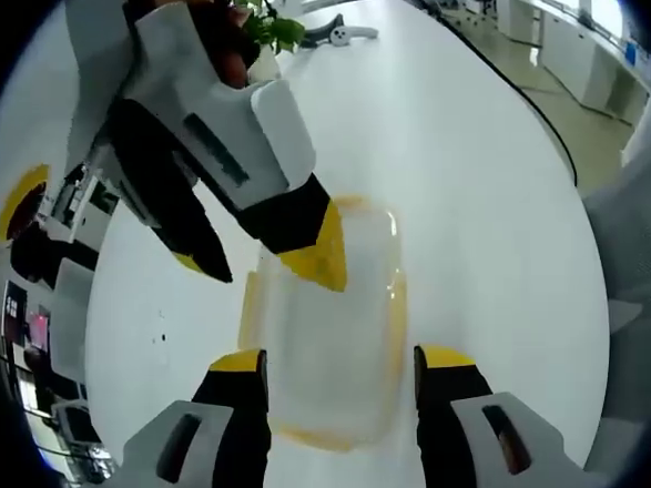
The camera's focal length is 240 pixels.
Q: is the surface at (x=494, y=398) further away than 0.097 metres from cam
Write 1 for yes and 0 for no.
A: 0
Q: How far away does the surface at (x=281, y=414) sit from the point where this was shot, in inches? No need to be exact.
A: 8 inches.
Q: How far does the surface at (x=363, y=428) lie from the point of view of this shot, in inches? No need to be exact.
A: 6 inches.
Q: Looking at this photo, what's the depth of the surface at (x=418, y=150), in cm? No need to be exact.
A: 26 centimetres.
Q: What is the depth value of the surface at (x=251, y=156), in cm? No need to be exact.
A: 5 centimetres.
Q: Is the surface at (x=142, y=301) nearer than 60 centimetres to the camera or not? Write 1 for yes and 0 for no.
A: 1
